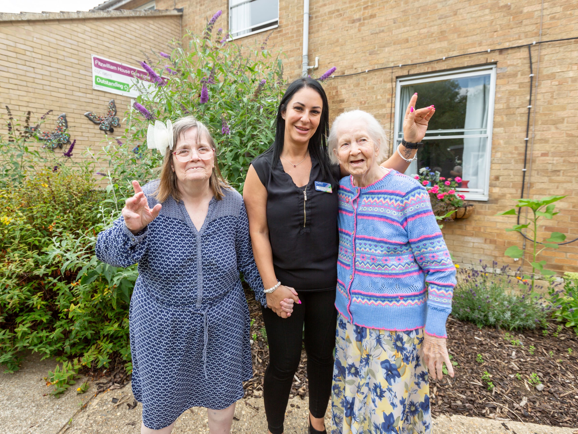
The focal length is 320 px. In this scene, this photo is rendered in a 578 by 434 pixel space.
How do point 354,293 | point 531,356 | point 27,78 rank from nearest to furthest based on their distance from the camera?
1. point 354,293
2. point 531,356
3. point 27,78

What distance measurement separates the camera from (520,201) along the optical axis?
318 centimetres

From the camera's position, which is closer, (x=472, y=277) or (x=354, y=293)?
(x=354, y=293)

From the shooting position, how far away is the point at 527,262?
4680 millimetres

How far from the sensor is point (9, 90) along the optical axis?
546 centimetres

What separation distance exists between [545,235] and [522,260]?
0.46 metres

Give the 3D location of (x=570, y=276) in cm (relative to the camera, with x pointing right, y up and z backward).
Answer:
(276, -58, -314)

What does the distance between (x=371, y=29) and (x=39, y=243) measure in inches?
224

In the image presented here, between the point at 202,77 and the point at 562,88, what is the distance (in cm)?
467

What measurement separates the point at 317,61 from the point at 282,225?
546cm

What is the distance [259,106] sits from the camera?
8.97 ft

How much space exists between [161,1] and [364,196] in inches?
388

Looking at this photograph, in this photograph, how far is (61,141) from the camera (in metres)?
6.13

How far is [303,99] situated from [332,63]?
5037 millimetres

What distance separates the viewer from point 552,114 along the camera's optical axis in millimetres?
4329

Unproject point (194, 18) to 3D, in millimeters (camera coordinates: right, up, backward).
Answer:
(-2378, 4961, -7874)

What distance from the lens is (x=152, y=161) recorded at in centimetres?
266

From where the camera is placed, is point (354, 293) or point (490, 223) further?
point (490, 223)

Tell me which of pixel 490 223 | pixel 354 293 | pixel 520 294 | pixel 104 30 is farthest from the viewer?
pixel 104 30

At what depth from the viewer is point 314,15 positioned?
6.00m

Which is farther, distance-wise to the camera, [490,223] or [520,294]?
[490,223]

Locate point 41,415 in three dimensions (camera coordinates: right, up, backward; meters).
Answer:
(-1.63, -1.30, -2.05)

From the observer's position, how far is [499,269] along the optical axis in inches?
183
